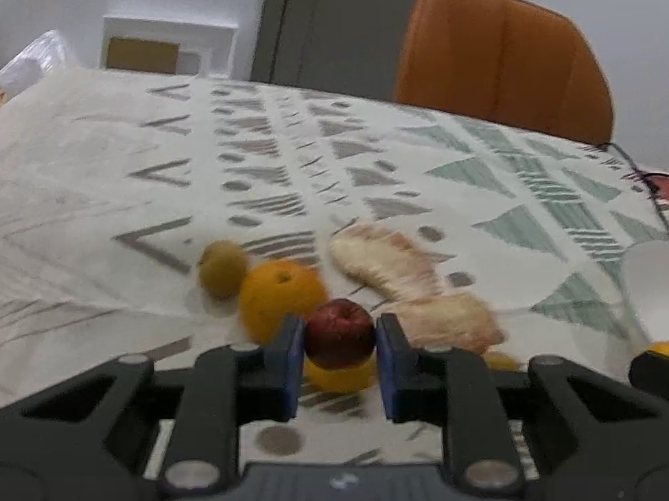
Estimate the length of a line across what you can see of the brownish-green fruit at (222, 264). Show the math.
Real span ≈ 2.9 cm
Endpoints: (210, 297), (232, 242)
Span in the image = √((232 - 210)² + (297 - 242)²) = 59 px
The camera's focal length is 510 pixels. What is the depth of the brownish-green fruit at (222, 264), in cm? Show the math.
Distance from the camera = focal length · real span / span in the image = 510 · 2.9 / 59 = 25.1 cm
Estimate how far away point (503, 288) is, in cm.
29.8
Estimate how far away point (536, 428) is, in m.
0.086
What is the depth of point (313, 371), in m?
0.199
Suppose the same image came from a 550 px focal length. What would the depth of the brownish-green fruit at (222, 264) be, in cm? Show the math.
Distance from the camera = focal length · real span / span in the image = 550 · 2.9 / 59 = 27.0 cm
